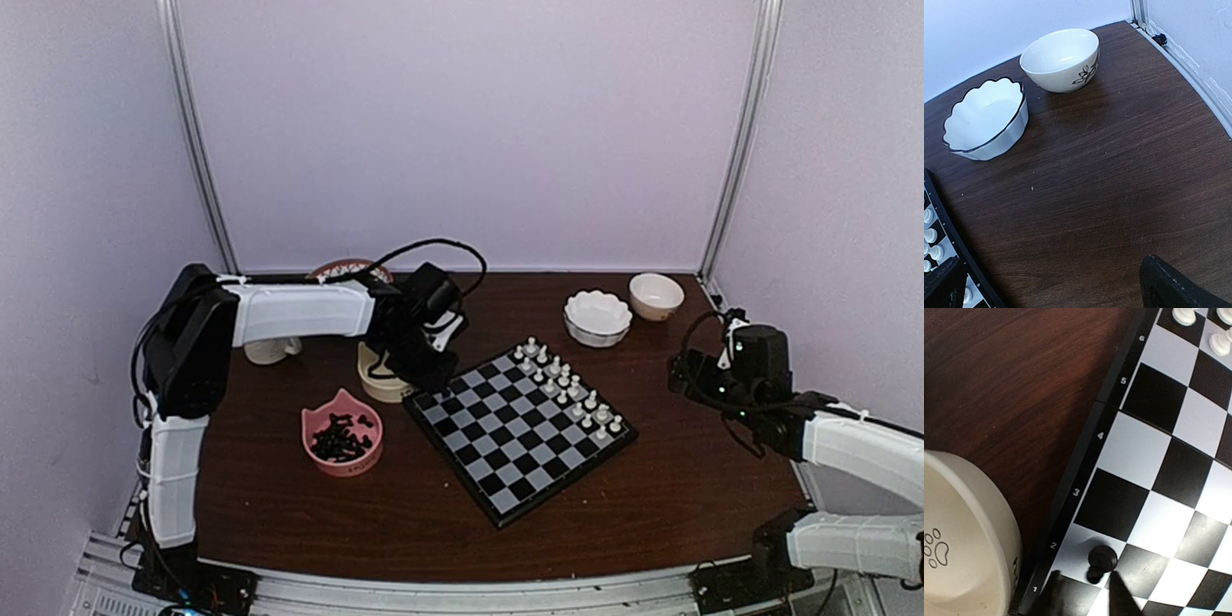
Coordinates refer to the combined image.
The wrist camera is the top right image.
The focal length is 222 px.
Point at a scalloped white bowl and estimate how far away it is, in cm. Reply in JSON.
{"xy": [986, 124], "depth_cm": 33.6}
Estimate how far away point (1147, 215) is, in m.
0.20
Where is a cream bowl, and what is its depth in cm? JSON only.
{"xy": [1060, 58], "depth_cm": 33.4}
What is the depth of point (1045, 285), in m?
0.19
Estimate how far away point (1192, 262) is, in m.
0.16
